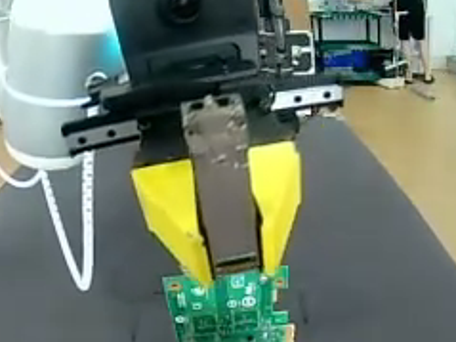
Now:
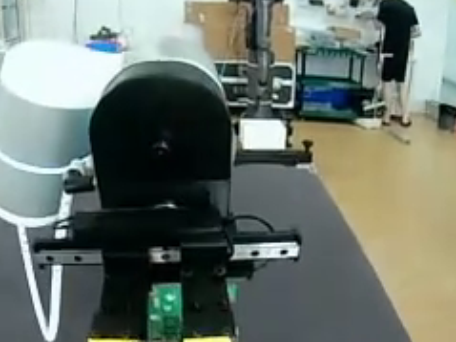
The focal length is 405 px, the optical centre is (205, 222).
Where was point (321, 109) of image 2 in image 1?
[343, 73]
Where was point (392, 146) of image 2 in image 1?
[417, 103]
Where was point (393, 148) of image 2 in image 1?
[419, 105]
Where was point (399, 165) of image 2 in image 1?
[427, 121]
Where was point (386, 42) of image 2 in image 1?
[399, 1]
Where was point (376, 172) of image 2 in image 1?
[405, 130]
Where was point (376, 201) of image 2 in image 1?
[408, 158]
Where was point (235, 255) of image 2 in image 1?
moved
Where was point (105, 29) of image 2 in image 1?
hidden
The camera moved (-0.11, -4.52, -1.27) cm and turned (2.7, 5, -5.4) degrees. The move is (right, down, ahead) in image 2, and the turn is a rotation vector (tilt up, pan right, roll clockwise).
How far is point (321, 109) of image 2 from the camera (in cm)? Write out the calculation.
In image 1: (343, 73)
Lens distortion: too large to triangulate
Estimated depth ≈ 368.4 cm
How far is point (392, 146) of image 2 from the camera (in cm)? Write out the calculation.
In image 1: (417, 103)
Lens distortion: too large to triangulate
Estimated depth ≈ 321.0 cm
